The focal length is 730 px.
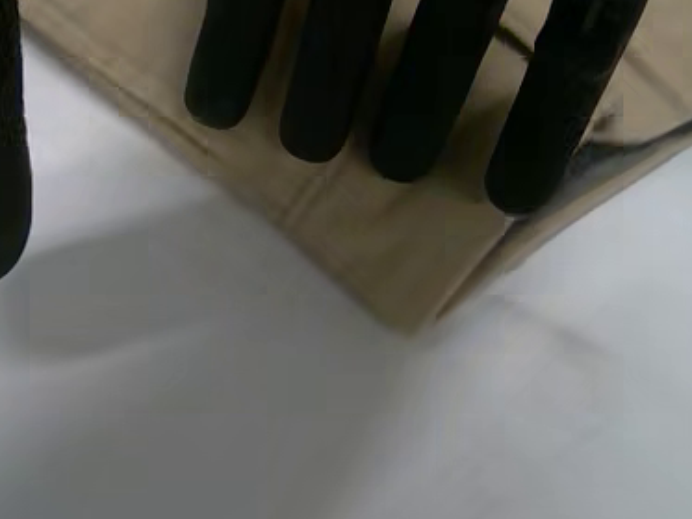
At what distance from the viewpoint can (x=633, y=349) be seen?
0.968 ft

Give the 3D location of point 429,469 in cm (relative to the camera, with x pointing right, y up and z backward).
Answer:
(2.7, -6.9, -24.3)

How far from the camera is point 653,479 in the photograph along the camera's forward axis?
26.9cm

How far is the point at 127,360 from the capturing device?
22.7 centimetres

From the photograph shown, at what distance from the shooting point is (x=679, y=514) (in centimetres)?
26.5

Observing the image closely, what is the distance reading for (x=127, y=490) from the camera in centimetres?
20.9

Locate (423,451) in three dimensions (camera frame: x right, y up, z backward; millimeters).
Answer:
(25, -63, -246)

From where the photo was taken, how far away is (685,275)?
324mm

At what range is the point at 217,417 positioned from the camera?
0.748ft

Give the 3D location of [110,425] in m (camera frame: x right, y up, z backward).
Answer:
(-0.072, -0.051, -0.216)

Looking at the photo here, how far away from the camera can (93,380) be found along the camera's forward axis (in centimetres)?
22.0

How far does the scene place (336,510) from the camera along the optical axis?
227 mm
